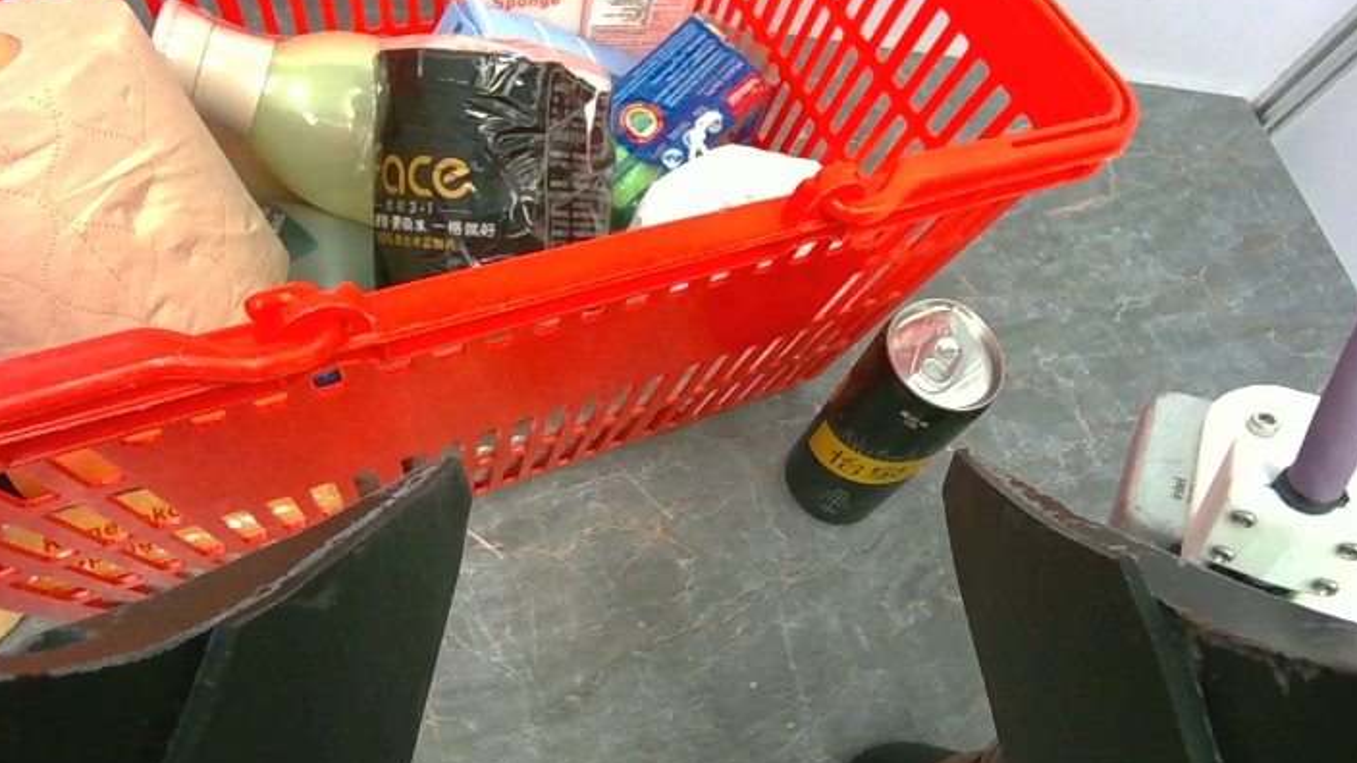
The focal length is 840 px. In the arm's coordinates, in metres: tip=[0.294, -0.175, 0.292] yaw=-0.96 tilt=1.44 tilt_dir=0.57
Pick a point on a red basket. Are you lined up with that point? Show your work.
Red basket: at (552, 340)
Where the gripper would land if it went straight down: (553, 728)
Offset right in the image ≈ -0.027 m
Offset up in the image ≈ 0.090 m
Image right, in the arm's axes = (cos(yaw), sin(yaw)) = (cos(-0.96), sin(-0.96)) = (0.574, -0.819)
Image up, in the arm's axes = (-sin(yaw), cos(yaw)) = (0.819, 0.574)
Move = offset right × image right + offset up × image up = -0.027 × (0.574, -0.819) + 0.090 × (0.819, 0.574) = (0.058, 0.074) m
Goal = tip + move = (0.294, -0.175) + (0.058, 0.074) = (0.352, -0.101) m
Length of the move = √(0.058² + 0.074²) = 0.094 m
Lined up (within 0.02 m)? 0.094 ≥ 0.02, so no
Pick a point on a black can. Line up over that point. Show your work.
Black can: at (922, 384)
Where the gripper would land if it went straight down: (553, 728)
Offset right in the image ≈ 0.124 m
Offset up in the image ≈ 0.114 m
Image right, in the arm's axes = (cos(yaw), sin(yaw)) = (cos(-0.96), sin(-0.96)) = (0.574, -0.819)
Image up, in the arm's axes = (-sin(yaw), cos(yaw)) = (0.819, 0.574)
Move = offset right × image right + offset up × image up = 0.124 × (0.574, -0.819) + 0.114 × (0.819, 0.574) = (0.165, -0.036) m
Goal = tip + move = (0.294, -0.175) + (0.165, -0.036) = (0.459, -0.211) m
Length of the move = √(0.165² + (-0.036)²) = 0.169 m
Lined up before the move (within 0.02 m)? 0.169 ≥ 0.02, so no
